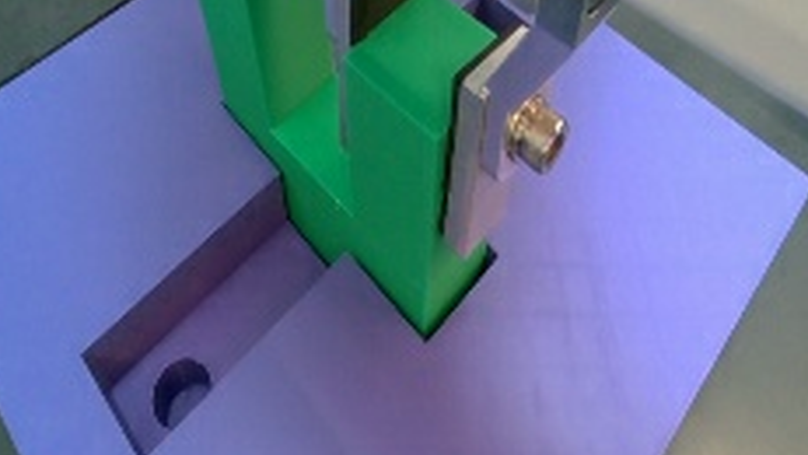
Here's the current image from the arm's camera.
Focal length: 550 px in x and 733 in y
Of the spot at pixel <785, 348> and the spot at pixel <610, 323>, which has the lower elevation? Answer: The spot at pixel <785, 348>
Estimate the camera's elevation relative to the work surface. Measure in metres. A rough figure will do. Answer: 0.20 m
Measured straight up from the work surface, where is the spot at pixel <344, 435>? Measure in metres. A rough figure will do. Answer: 0.05 m
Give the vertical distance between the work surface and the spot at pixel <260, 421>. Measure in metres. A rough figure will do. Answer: 0.05 m
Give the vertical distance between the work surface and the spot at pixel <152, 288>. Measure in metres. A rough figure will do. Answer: 0.05 m
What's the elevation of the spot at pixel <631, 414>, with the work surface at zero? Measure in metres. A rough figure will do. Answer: 0.05 m
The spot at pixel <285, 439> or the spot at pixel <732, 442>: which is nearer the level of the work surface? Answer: The spot at pixel <732, 442>
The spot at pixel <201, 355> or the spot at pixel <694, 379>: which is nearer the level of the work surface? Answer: The spot at pixel <201, 355>
